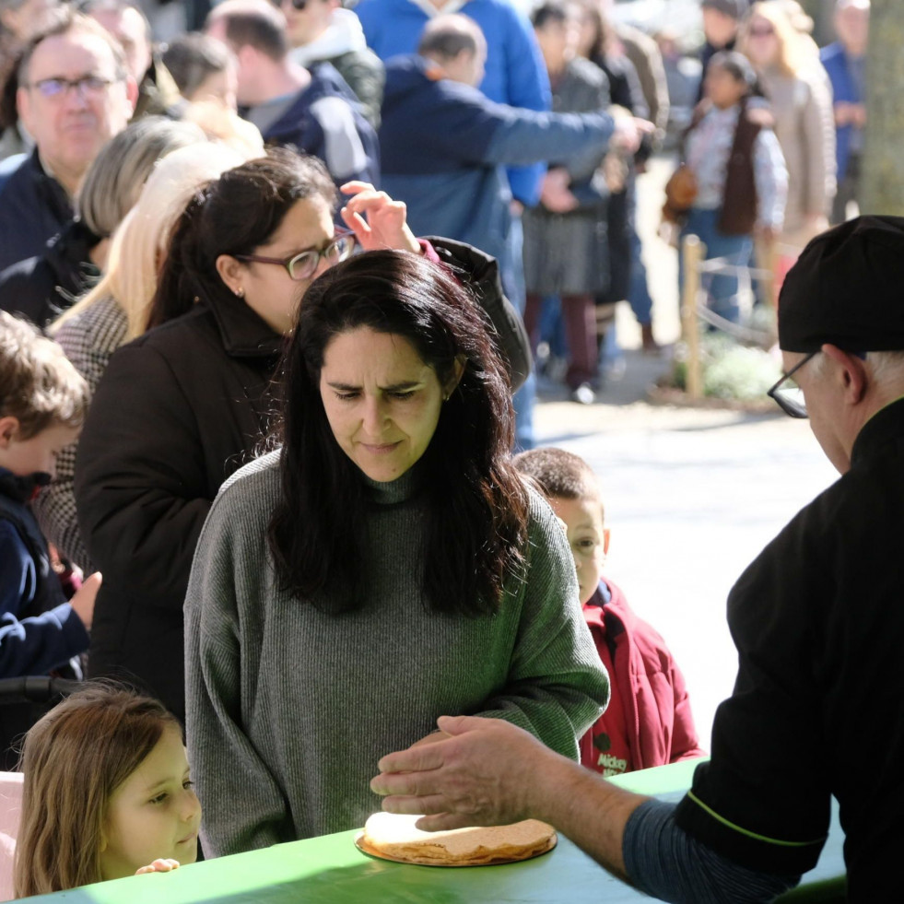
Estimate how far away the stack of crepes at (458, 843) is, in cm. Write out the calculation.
Opposite edges: (355, 837), (555, 847)
Real size ~ 28.9 cm
Size in the image = sqrt((555 - 355)**2 + (847 - 837)**2) = 200 px
Focal length ~ 2680 px
Distance = focal length * real size / size in the image = 2680 * 28.9 / 200 = 387.3 cm
